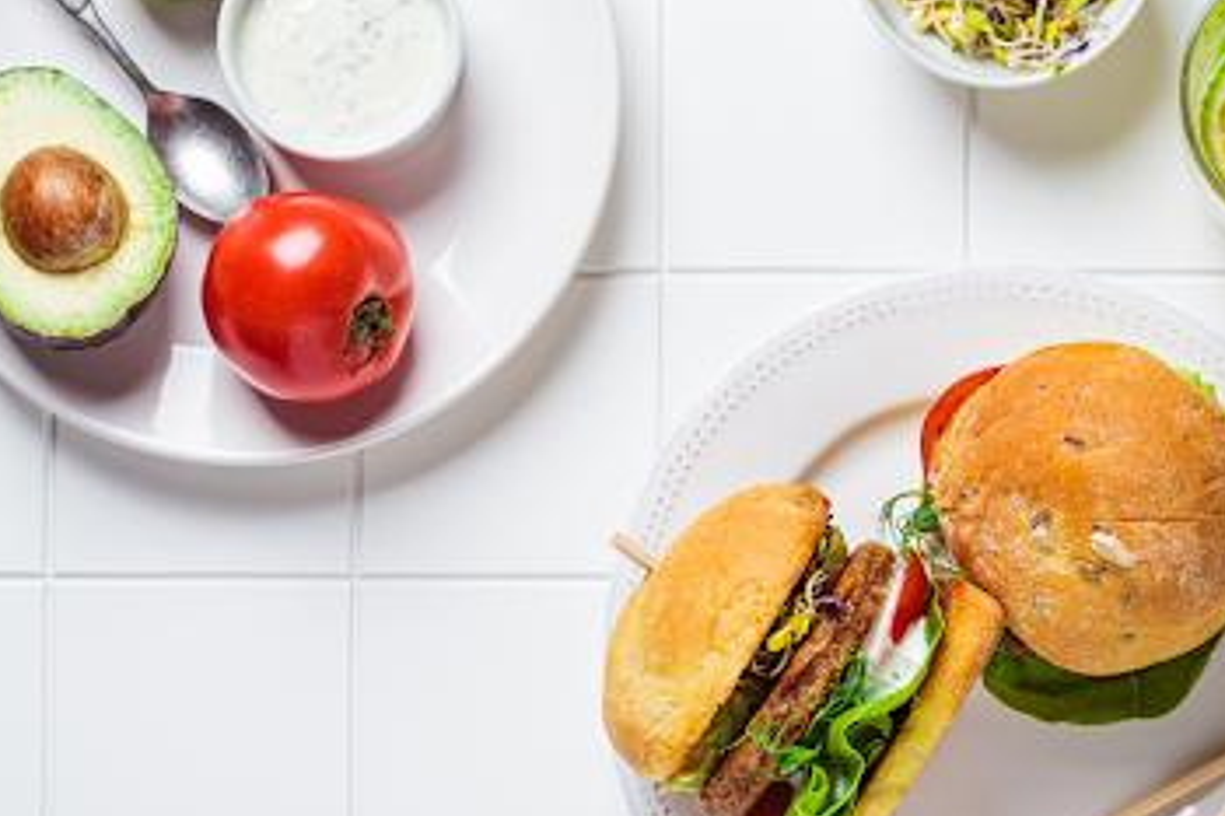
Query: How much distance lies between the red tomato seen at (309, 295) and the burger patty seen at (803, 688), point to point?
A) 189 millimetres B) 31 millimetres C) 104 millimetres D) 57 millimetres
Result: A) 189 millimetres
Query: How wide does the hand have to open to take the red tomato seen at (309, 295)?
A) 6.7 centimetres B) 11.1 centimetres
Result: A) 6.7 centimetres
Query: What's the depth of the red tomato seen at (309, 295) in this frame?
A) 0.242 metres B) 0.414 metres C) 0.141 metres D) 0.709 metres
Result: B) 0.414 metres
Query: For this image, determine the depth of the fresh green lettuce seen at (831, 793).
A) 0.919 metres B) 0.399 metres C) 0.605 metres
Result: B) 0.399 metres
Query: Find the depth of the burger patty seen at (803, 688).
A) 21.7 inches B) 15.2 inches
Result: B) 15.2 inches
